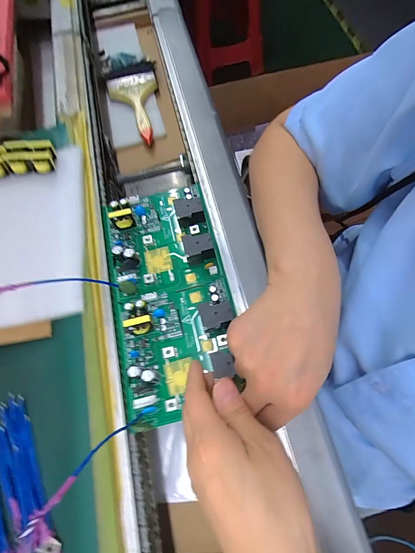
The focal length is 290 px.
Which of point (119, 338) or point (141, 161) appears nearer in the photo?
point (119, 338)

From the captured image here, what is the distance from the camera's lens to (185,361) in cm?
27.9

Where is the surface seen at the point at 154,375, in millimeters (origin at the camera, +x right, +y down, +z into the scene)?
(-47, 90, 255)

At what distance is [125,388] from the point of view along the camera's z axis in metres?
0.275

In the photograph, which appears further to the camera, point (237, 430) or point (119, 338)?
point (119, 338)

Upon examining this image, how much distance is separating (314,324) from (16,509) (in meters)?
0.282

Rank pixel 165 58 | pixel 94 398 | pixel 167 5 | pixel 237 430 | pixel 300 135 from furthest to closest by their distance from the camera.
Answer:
pixel 167 5 → pixel 165 58 → pixel 300 135 → pixel 94 398 → pixel 237 430

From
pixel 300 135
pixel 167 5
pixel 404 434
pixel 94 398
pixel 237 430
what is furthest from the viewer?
pixel 167 5

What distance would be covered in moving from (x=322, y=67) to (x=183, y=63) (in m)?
0.391

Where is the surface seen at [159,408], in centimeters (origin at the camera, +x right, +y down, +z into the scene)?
(-4.5, 12.3, 26.2)

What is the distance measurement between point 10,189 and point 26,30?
1.523ft

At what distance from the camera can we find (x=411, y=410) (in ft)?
0.660

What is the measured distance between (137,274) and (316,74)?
0.665 meters

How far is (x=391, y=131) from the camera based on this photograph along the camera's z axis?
19.2 cm

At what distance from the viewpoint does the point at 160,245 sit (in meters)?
0.339

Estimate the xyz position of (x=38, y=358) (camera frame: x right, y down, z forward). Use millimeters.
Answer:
(-167, 83, 288)

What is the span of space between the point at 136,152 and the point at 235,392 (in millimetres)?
491

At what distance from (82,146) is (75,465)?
14.55 inches

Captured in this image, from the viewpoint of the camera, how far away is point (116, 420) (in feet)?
0.836

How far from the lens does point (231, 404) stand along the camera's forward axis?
191 mm

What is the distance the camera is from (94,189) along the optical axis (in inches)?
14.90

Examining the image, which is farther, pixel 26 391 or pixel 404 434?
pixel 26 391

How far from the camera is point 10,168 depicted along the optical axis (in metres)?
0.360
